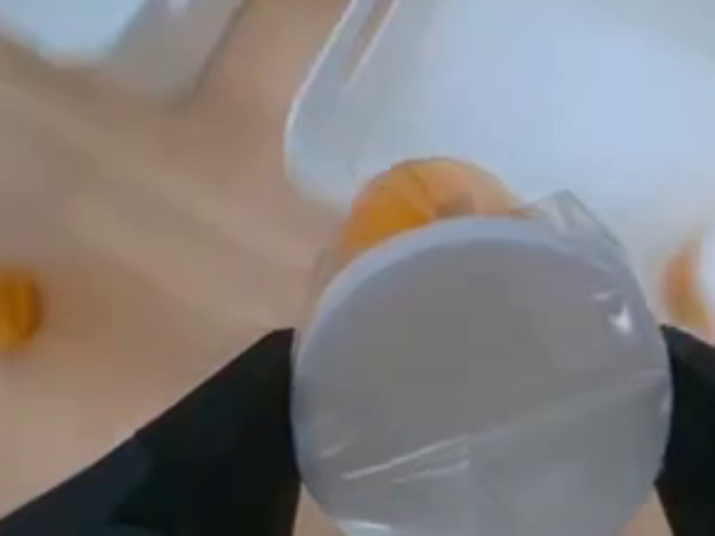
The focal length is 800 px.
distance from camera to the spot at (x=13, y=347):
36 cm
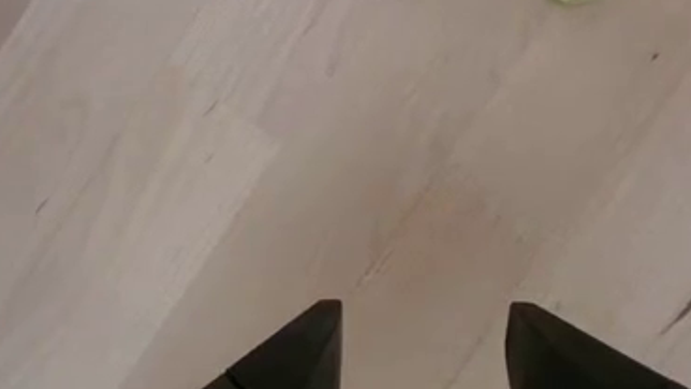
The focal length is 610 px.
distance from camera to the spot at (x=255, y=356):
8 cm
